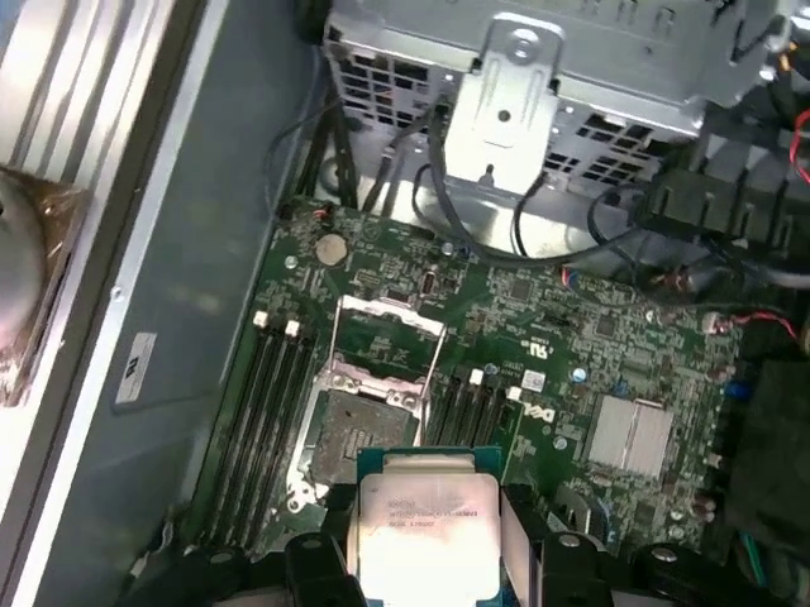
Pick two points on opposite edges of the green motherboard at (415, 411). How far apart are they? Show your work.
True span ≈ 30.1 cm
Edge pixels: (232, 366), (701, 483)
Span in pixels = √((701 - 232)² + (483 - 366)²) = 483 px
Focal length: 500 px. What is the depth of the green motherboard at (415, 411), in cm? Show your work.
Depth = focal length · true span / span in pixels = 500 · 30.1 / 483 = 31.2 cm
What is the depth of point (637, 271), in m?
0.312
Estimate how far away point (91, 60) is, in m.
0.355
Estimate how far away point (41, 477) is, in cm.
16.8
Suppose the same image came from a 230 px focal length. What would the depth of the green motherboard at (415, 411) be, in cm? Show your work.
Depth = focal length · true span / span in pixels = 230 · 30.1 / 483 = 14.3 cm
